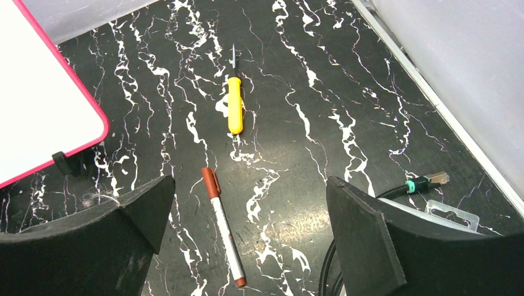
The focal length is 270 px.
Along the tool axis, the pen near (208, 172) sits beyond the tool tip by 0.109 metres.
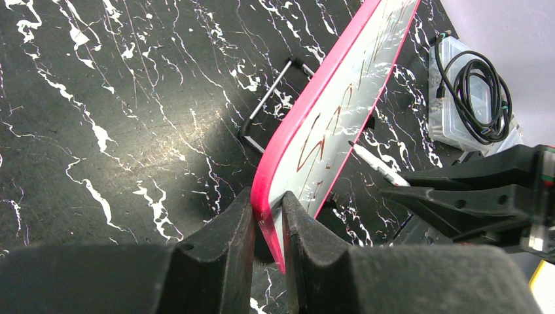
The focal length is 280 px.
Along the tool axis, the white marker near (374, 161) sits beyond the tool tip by 0.083 metres.
